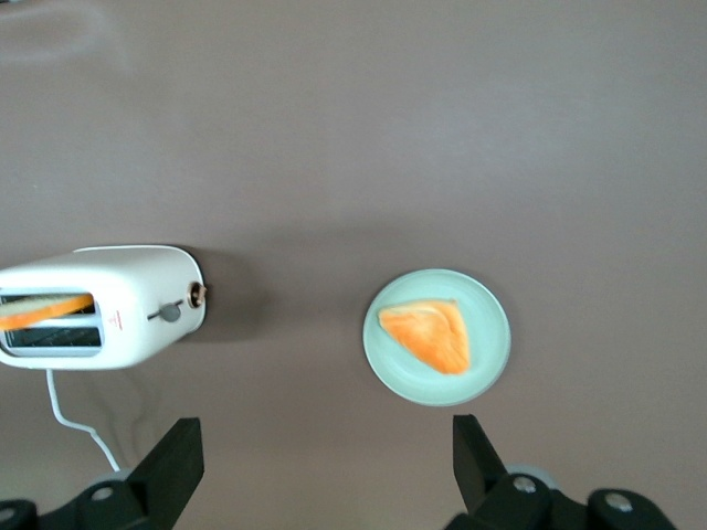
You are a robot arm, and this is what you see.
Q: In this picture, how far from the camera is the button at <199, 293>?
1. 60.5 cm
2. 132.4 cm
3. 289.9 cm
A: 1
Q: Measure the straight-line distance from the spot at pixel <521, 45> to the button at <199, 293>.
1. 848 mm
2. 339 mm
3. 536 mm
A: 3
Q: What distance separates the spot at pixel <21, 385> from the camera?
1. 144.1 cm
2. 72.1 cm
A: 2
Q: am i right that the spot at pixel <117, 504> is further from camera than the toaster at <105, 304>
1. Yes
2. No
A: 2
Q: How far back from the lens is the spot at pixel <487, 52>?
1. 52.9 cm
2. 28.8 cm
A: 1
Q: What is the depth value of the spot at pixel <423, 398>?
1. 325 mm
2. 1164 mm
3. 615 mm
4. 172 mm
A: 3
